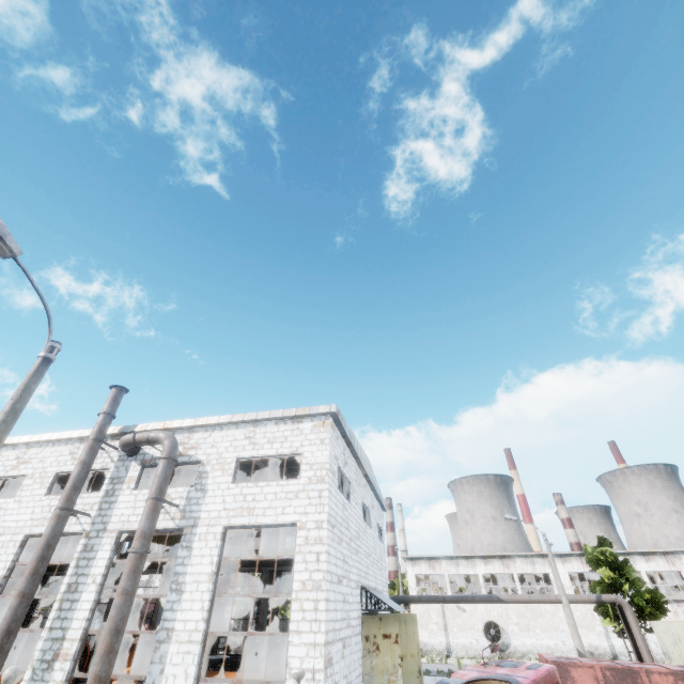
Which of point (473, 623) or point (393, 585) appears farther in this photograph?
point (393, 585)

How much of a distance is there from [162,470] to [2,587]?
25.2 ft

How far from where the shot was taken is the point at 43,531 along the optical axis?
1415 centimetres

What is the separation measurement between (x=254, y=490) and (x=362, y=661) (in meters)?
8.99

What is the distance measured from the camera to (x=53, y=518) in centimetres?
1301

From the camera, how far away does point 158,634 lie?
11102mm

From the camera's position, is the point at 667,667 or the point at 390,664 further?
the point at 390,664

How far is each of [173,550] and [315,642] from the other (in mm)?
25230

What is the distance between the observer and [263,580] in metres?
26.5

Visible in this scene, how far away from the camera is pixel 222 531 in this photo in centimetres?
1267

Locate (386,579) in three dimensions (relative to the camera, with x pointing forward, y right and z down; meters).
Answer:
(25.30, 3.28, 17.59)

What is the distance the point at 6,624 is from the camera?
36.4ft

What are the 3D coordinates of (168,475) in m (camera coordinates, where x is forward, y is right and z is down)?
(13.33, -6.77, 5.19)

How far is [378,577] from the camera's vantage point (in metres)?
21.9

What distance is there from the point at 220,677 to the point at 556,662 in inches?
465

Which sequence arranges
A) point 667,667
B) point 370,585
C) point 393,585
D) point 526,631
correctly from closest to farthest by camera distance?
point 667,667, point 370,585, point 526,631, point 393,585

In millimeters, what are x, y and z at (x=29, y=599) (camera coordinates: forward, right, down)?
(11680, -10676, 8778)

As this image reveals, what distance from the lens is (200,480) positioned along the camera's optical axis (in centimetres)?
1403

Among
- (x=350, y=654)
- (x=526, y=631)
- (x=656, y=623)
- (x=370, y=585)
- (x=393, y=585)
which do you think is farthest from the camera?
(x=393, y=585)

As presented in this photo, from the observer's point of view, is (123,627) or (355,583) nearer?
(123,627)

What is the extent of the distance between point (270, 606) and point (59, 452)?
775 inches

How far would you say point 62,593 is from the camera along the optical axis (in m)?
12.5

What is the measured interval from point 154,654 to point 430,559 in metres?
42.3
